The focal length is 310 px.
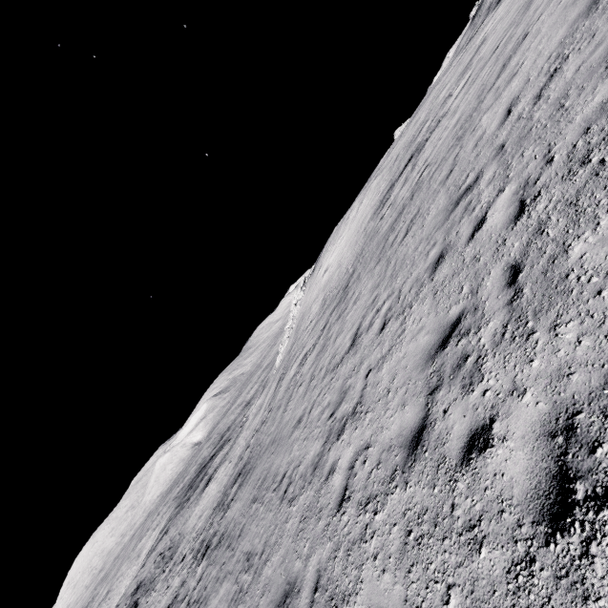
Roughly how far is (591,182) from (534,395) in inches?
110

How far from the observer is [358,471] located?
5.67 m

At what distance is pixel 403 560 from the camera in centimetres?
364

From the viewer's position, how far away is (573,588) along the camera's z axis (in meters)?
2.11

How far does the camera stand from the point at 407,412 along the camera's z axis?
16.7ft

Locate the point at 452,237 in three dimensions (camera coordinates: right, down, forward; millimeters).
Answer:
(3321, -1482, 6771)

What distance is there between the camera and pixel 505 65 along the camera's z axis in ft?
31.8

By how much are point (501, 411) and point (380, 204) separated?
17.2 meters

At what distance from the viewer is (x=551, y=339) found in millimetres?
3224

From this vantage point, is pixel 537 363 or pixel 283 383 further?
pixel 283 383

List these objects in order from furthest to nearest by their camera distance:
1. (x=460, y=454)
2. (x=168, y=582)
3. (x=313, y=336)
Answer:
1. (x=168, y=582)
2. (x=313, y=336)
3. (x=460, y=454)

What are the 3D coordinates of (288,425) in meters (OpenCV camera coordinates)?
(-0.63, 5.20, 13.10)

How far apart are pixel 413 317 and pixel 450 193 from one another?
414cm

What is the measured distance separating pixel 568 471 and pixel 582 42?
769 centimetres

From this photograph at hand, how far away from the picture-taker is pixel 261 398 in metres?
32.4

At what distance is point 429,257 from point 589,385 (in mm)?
5244

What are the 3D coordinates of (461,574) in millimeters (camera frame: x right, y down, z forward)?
(1506, 2572, 2898)

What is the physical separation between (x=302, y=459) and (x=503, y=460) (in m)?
7.10

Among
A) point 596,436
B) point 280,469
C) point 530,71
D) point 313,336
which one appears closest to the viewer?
point 596,436

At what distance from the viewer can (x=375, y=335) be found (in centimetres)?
838

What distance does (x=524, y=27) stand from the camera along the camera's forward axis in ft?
32.8

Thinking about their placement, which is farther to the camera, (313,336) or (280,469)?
(313,336)

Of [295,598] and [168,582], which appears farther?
[168,582]
